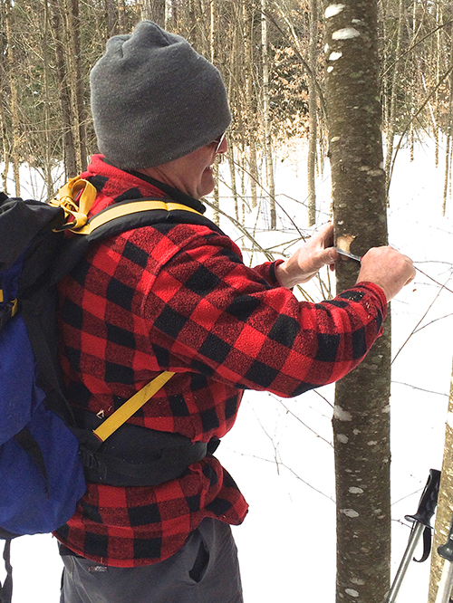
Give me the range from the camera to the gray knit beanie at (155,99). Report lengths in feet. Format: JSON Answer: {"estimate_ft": 4.4}
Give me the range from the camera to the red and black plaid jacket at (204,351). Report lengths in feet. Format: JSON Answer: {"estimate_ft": 4.1}
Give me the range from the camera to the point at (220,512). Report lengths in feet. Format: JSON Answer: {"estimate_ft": 5.0}
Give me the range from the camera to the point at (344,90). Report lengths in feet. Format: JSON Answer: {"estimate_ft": 5.1}
